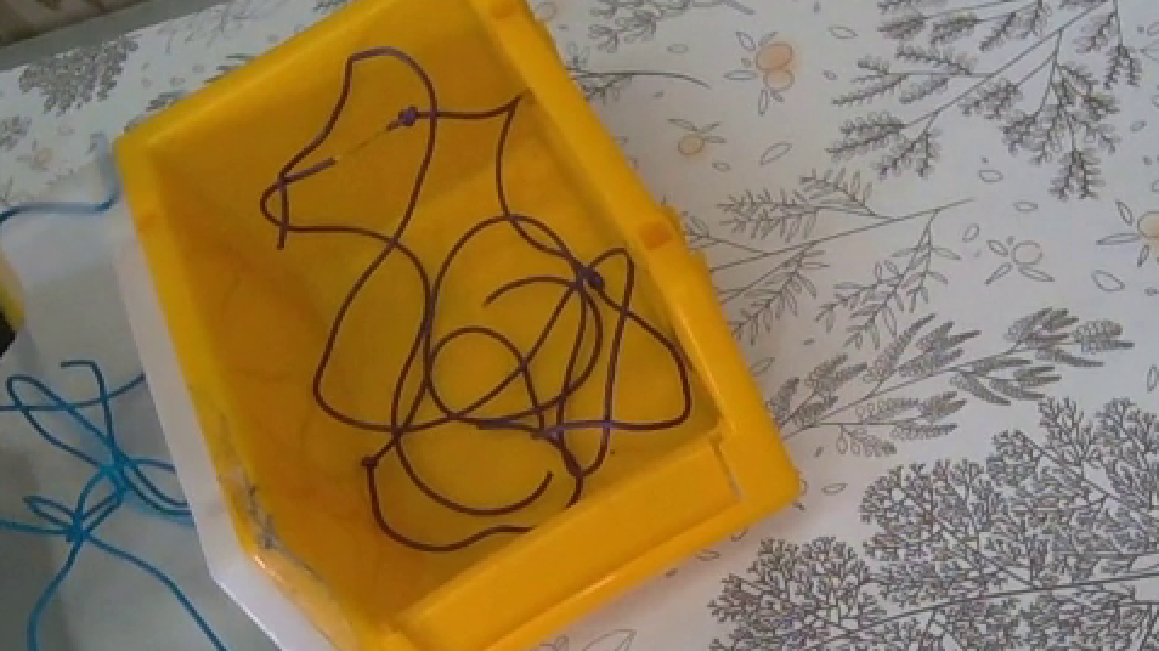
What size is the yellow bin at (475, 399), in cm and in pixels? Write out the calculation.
True span ≈ 18.1 cm
Edges: (268, 54), (590, 609)
Apparent span = √((590 - 268)² + (609 - 54)²) = 642 px
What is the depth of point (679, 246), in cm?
22.1
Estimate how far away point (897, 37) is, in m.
0.32
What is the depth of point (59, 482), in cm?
33.1
